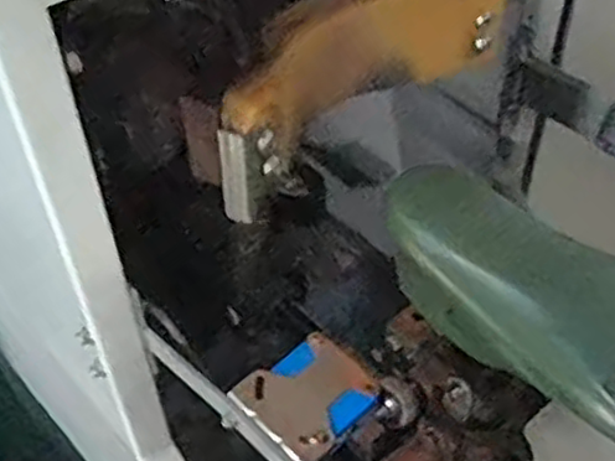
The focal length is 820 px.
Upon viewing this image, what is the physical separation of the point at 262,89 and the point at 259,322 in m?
0.347

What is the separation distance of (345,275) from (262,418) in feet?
1.704

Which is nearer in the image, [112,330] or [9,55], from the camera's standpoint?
[9,55]

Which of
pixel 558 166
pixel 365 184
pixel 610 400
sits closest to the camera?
pixel 610 400

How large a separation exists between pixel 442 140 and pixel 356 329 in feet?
0.875

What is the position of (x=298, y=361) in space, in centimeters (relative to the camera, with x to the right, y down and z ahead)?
(-0.5, 6.8, 42.6)

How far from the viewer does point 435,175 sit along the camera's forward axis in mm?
469

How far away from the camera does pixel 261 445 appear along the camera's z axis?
0.409m

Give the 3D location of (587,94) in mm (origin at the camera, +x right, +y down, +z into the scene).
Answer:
(192, -93, 558)

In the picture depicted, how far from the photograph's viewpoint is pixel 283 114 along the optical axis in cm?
41.5

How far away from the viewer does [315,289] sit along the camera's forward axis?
0.916 m

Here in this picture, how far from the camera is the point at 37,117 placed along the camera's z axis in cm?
32.8

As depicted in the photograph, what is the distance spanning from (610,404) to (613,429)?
0.050ft

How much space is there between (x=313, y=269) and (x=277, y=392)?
508 mm

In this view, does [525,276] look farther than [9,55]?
Yes

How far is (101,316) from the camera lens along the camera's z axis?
0.425 m

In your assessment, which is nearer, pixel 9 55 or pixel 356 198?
pixel 9 55

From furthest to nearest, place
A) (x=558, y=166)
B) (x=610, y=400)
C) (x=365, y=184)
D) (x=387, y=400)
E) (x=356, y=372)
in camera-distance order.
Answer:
(x=558, y=166)
(x=365, y=184)
(x=387, y=400)
(x=356, y=372)
(x=610, y=400)

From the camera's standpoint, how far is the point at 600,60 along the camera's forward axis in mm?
1057

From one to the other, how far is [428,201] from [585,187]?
78.8 cm

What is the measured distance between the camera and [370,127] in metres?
0.820

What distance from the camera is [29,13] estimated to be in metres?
0.301

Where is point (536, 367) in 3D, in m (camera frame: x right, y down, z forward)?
(0.118, 0.070, 0.416)
